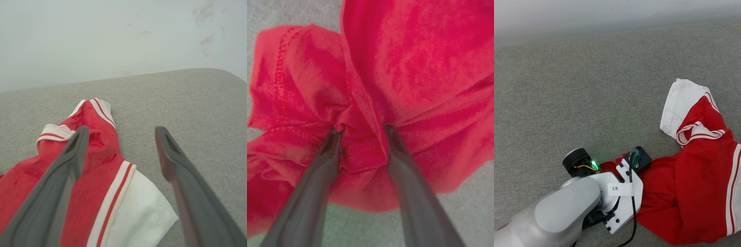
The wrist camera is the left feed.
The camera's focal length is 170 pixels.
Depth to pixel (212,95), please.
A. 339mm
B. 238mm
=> A.
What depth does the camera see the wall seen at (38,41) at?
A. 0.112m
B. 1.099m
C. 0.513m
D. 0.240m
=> C.
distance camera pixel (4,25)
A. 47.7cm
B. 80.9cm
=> A.
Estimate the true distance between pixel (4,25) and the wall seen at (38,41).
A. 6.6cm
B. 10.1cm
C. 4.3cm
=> B.
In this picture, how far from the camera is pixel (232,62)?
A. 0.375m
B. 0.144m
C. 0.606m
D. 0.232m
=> C.
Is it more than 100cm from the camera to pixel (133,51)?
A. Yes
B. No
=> B.
